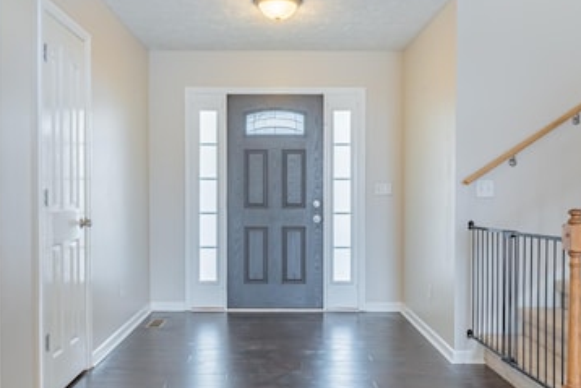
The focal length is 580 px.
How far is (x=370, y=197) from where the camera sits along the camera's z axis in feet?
18.1

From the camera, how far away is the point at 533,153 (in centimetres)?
393

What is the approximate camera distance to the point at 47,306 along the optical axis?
3017mm

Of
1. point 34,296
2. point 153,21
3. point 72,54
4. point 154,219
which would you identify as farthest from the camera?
point 154,219

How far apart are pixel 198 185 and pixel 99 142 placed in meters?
1.64

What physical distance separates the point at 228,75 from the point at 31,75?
2.80 metres

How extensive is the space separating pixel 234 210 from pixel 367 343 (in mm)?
1886

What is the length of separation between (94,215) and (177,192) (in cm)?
168

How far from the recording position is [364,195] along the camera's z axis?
5.51 m

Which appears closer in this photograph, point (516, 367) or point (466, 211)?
point (516, 367)

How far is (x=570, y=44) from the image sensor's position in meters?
3.96

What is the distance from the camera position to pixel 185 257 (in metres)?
5.50

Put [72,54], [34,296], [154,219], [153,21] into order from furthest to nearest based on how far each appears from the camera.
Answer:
[154,219], [153,21], [72,54], [34,296]

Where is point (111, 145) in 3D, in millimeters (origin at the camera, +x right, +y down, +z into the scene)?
(-1318, -356, 4247)

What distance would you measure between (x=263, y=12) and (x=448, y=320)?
8.11 feet

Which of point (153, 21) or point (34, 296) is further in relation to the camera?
point (153, 21)

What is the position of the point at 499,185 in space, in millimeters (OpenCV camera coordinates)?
(1393, -53, 3937)

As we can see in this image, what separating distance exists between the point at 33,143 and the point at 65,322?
42.8 inches

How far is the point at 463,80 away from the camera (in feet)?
12.9

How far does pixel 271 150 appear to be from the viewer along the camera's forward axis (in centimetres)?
557

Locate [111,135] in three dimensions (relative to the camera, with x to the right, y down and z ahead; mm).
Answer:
(-1320, -428, 4255)

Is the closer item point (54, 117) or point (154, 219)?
point (54, 117)

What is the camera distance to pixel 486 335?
3.76 meters
